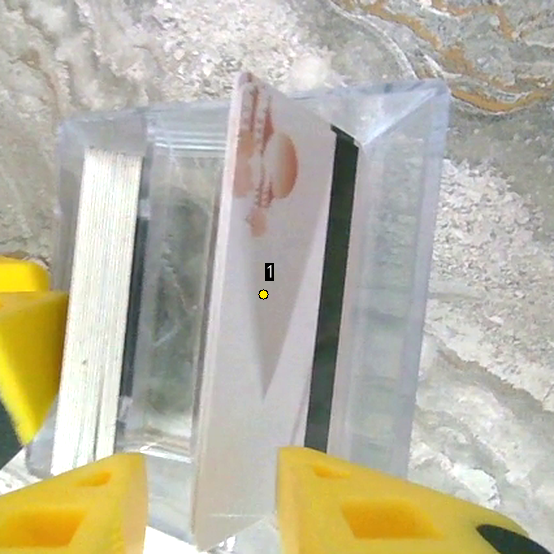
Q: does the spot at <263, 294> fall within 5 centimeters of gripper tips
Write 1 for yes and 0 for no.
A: 1
